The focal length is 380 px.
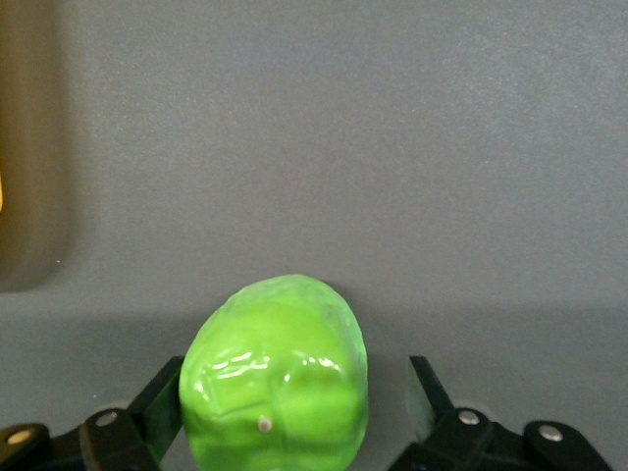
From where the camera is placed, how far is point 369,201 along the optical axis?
0.584ft

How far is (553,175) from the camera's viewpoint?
0.571 feet

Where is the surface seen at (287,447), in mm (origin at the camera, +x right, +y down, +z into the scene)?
(-9, 65, 116)

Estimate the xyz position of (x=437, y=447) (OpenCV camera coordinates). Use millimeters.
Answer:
(29, 50, 90)

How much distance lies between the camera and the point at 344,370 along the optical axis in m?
0.121

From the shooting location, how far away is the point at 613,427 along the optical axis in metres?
0.181

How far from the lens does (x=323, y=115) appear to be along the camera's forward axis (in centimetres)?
17.6

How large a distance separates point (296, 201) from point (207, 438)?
0.104 m

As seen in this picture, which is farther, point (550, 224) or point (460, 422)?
point (550, 224)

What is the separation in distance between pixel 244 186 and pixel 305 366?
0.094 metres

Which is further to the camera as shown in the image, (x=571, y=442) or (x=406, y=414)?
(x=406, y=414)

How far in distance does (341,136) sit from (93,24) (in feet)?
0.421

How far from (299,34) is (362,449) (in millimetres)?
201

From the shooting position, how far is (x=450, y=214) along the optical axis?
0.177 meters

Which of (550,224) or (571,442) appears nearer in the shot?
(571,442)

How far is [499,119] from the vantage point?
173mm

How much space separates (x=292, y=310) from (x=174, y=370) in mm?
52

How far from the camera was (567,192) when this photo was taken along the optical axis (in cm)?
17.4

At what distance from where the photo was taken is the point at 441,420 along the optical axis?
10.6cm

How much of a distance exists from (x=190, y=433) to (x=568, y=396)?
0.172 meters

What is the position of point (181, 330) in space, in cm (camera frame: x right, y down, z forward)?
(-6.6, 4.6, 18.5)
